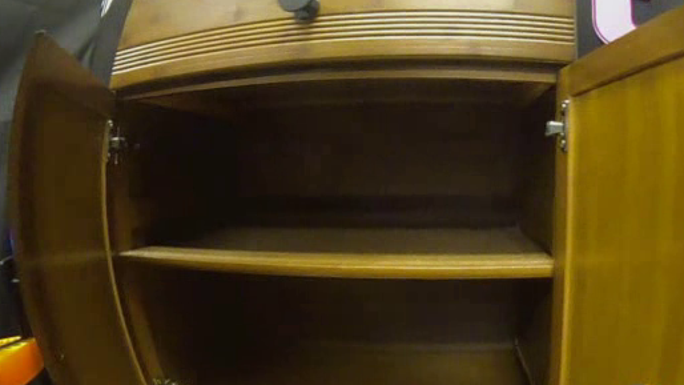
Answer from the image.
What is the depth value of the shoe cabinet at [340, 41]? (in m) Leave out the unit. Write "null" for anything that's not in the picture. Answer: 0.441
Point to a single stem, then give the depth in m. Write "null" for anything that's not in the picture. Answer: null
